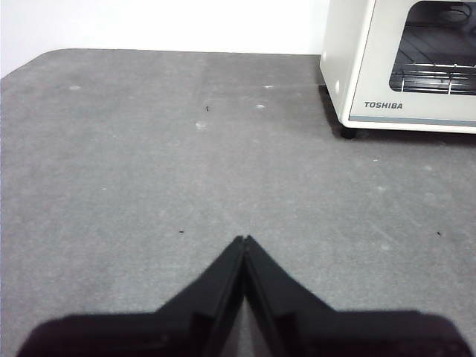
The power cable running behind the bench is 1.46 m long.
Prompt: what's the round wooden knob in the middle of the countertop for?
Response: No wooden knob there, just bare countertop.

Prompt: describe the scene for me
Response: A mostly bare, speckled grey surface with a few dark specks fills the view, with a pale wall behind it. Part of an appliance with a wire rack inside stands at the upper right. The gripper's dark fingers are blurry at the bottom edge.

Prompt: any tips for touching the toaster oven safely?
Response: Assume it may be hot; avoid the rack and interior.

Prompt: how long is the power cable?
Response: 1.46 m

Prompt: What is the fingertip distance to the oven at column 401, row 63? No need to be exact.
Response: Looks like 12 inches.

